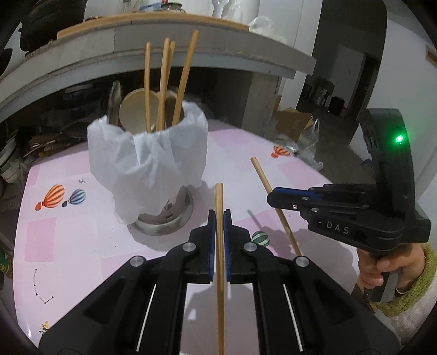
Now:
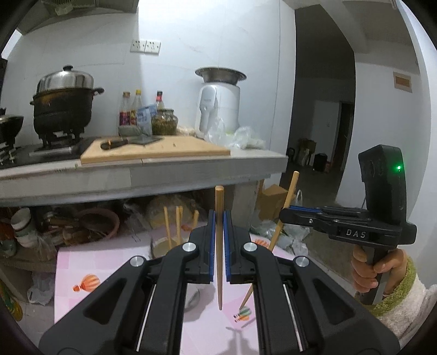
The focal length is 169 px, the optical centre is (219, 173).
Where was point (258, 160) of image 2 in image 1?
[283, 47]
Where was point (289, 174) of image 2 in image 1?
[304, 107]
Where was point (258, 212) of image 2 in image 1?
[275, 123]
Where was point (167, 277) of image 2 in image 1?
on the gripper
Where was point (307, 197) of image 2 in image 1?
[321, 134]
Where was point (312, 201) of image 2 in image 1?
[326, 139]
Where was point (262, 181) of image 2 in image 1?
[278, 101]
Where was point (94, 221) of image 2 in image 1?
[78, 129]
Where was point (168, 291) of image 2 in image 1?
on the gripper
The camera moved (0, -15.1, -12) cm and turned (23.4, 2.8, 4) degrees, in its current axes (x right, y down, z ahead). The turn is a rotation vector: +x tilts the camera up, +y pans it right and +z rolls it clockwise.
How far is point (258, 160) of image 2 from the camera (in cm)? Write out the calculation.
Match in image 1: (283, 47)
Lens distortion: too large to triangulate
Depth by eye ≈ 59.4 cm
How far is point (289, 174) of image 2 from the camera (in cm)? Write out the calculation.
Match in image 1: (304, 107)
Lens distortion: too large to triangulate
Depth by eye ≈ 345.6 cm
